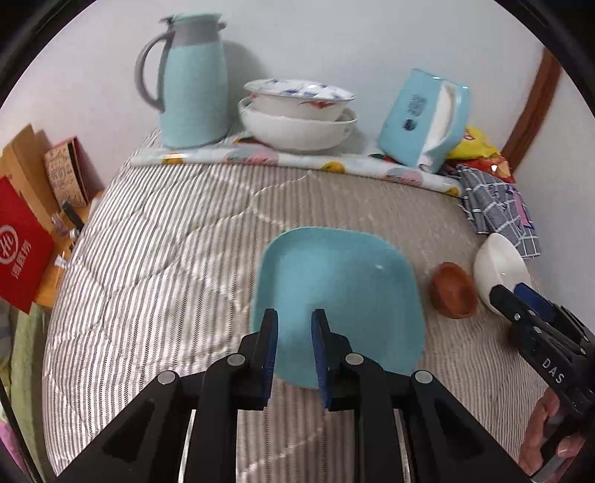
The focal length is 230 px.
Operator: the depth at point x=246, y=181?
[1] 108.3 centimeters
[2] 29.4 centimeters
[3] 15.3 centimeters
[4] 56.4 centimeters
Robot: [2]
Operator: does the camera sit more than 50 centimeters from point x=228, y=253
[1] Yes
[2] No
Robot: [2]
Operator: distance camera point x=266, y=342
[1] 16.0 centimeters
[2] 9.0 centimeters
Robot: [2]
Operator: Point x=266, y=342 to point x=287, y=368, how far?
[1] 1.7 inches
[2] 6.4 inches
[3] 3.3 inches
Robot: [3]
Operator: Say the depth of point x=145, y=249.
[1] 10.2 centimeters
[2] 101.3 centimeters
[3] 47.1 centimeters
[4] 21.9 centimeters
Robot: [4]
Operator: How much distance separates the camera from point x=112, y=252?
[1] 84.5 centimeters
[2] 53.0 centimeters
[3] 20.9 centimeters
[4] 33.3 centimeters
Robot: [3]
